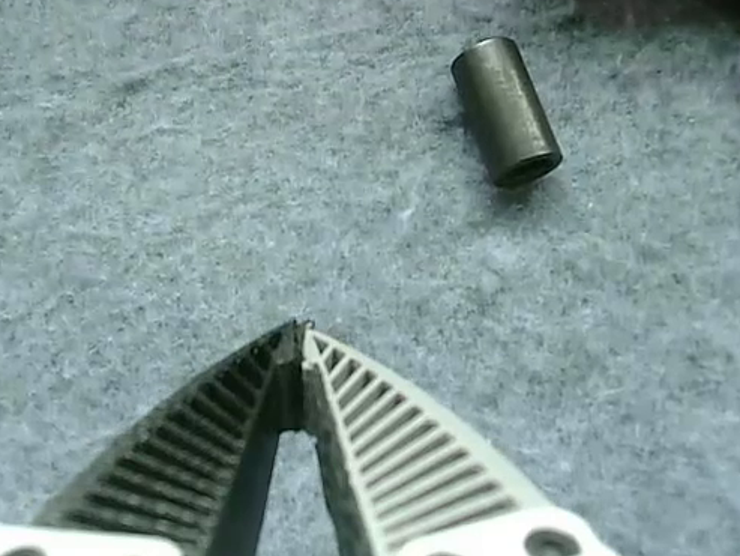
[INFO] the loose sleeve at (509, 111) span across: 18 mm
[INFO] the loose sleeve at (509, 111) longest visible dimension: 37 mm
